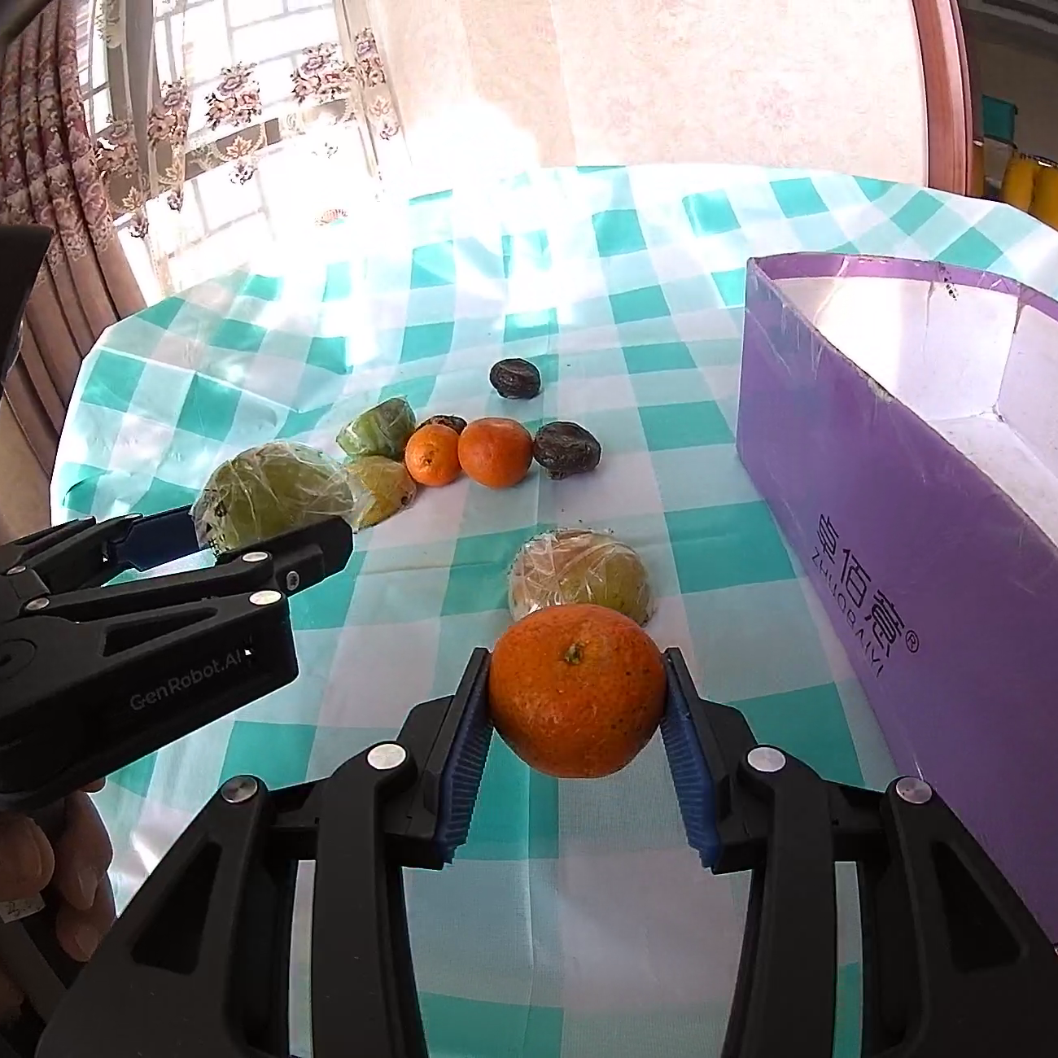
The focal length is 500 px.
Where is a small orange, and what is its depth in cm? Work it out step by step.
Pixel: (492, 446)
Endpoints: (458, 453), (531, 453)
Apparent span = 531 − 458 = 73 px
True span ≈ 4.3 cm
Depth = focal length × true span / apparent span = 500 × 4.3 / 73 = 29.5 cm
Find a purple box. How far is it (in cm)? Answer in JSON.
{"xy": [994, 497], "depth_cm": 8.2}
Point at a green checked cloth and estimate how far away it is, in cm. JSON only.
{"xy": [574, 931], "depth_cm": 12.8}
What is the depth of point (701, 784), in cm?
7.3
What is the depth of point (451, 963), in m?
0.121
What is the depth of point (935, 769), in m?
0.117
